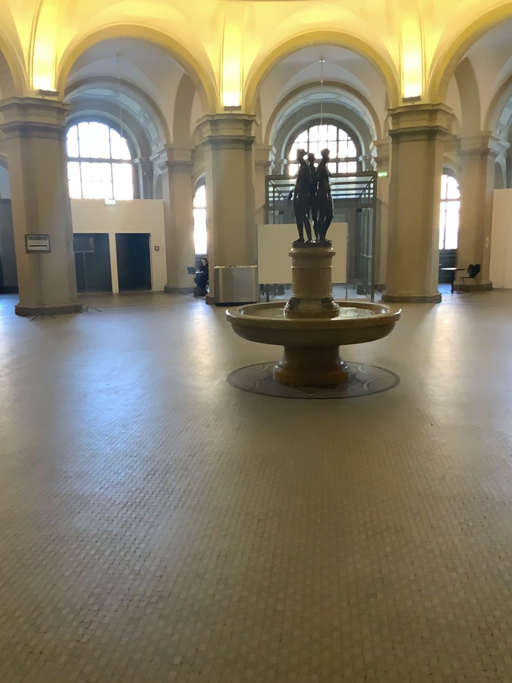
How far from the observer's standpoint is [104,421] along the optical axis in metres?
4.94

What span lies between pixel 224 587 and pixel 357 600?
59cm

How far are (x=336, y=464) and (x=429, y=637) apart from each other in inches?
69.8

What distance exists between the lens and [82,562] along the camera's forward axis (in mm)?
2760

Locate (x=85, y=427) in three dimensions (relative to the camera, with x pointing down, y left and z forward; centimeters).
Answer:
(79, 144, 480)

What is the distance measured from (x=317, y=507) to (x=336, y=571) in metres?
0.67

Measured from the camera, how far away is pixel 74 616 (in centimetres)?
236

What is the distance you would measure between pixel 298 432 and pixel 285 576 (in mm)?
2042

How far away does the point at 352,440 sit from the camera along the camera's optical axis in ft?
14.5

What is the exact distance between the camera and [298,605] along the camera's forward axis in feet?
7.88

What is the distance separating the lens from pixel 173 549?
287 cm

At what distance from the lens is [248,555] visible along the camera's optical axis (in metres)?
2.81

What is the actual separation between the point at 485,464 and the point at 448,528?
106 cm

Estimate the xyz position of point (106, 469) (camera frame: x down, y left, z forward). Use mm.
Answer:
(936, 1024, 3914)

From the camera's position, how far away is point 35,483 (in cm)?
371

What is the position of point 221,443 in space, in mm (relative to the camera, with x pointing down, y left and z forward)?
(845, 261, 4398)

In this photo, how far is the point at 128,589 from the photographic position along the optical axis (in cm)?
254
